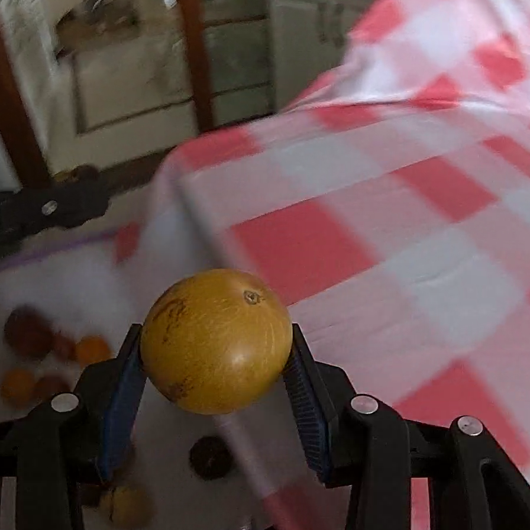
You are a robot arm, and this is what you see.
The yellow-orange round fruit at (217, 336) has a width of forty-three millimetres.
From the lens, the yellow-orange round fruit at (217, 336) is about ninety-two millimetres away.
